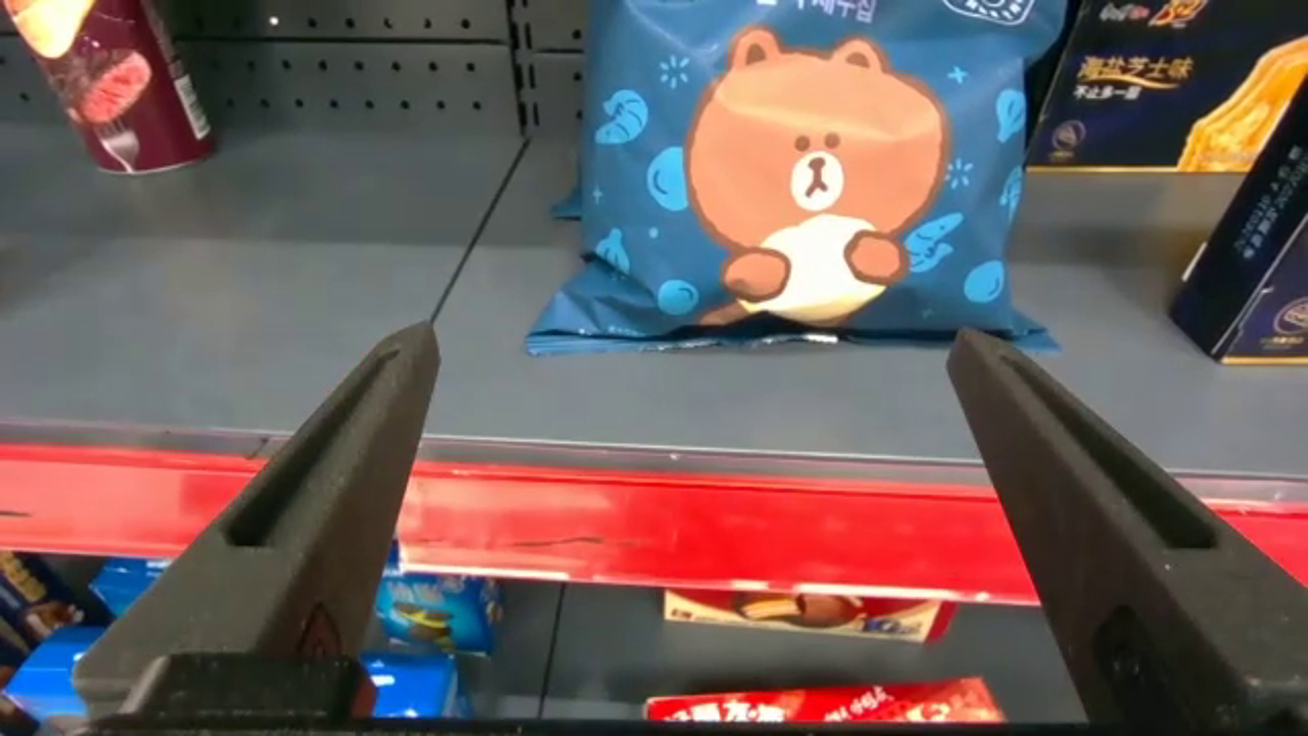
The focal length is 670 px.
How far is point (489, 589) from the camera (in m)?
0.60
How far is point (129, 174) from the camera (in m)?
0.41
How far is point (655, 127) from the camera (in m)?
0.24
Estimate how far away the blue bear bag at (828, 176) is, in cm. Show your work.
True size: about 16.5 cm
Edges: (583, 176), (1022, 176)
Size in the image = 1022 - 583 = 439 px
Distance from the camera = focal length * true size / size in the image = 670 * 16.5 / 439 = 25.2 cm
